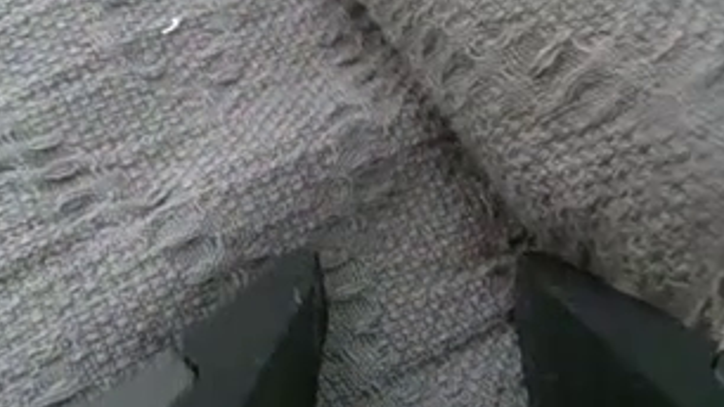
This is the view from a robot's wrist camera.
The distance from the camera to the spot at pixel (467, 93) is 11.5 centimeters.
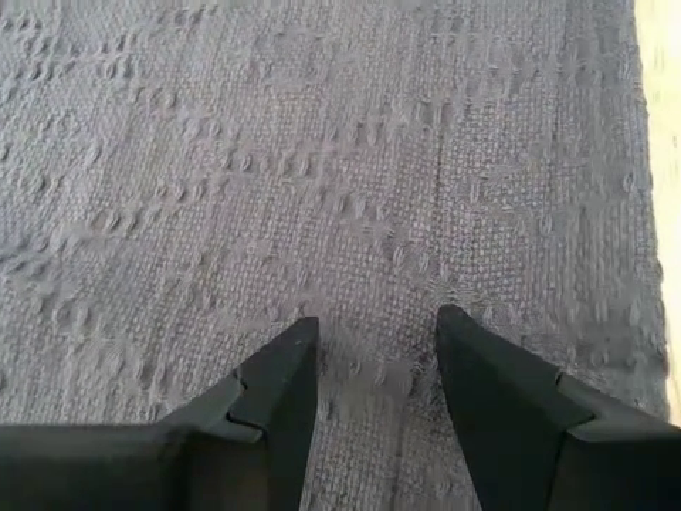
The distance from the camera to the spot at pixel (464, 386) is 8.9 centimeters.
